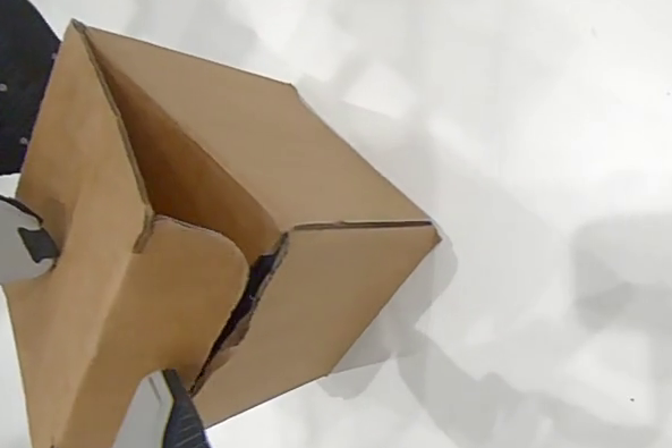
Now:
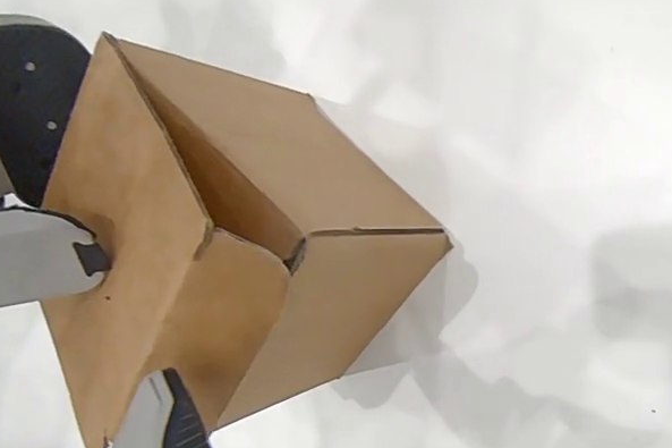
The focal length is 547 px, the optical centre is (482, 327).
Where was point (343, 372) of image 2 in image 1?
[332, 369]
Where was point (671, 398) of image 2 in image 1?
[657, 392]
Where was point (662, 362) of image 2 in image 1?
[648, 356]
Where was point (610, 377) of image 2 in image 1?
[595, 370]
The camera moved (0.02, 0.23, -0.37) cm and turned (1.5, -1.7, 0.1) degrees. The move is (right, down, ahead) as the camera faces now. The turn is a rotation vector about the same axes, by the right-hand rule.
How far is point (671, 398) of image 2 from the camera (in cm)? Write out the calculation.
Match in image 1: (657, 392)
Lens distortion: small
With the camera's turn undone = (657, 392) rotated by (-1.5, 1.7, -0.1) degrees = (676, 407)
Parallax in y = 407 - 398 = 9 px, too small to triangulate
Estimated depth ≈ 17.9 cm
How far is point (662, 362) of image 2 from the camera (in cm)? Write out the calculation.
Match in image 1: (648, 356)
Lens distortion: small
With the camera's turn undone = (648, 356) rotated by (-1.5, 1.7, -0.1) degrees = (666, 370)
Parallax in y = 370 - 362 = 8 px, too small to triangulate
Estimated depth ≈ 17.8 cm
